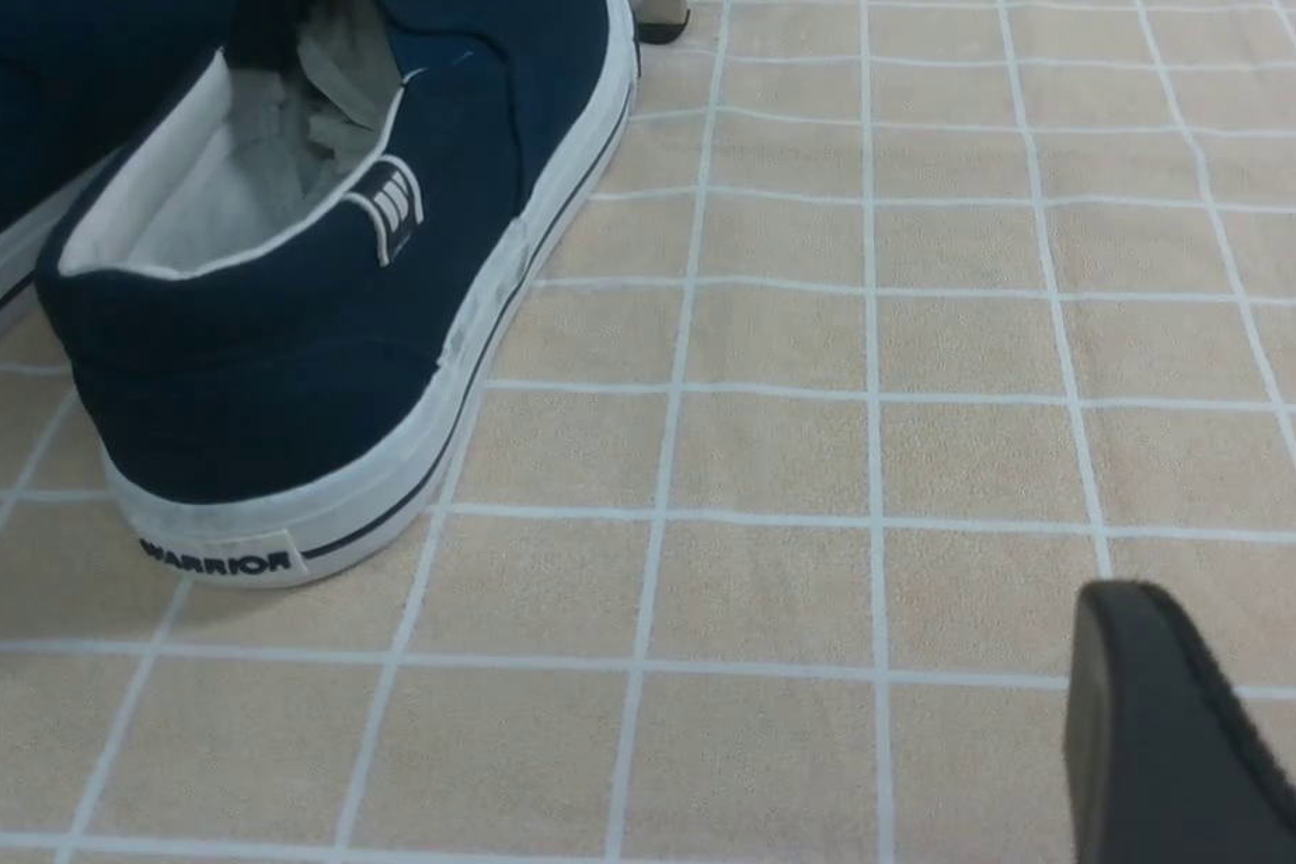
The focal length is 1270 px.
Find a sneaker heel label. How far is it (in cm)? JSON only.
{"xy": [262, 553], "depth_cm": 25.3}
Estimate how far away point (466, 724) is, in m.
0.24
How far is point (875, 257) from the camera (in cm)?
34.2
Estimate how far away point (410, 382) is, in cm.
26.2
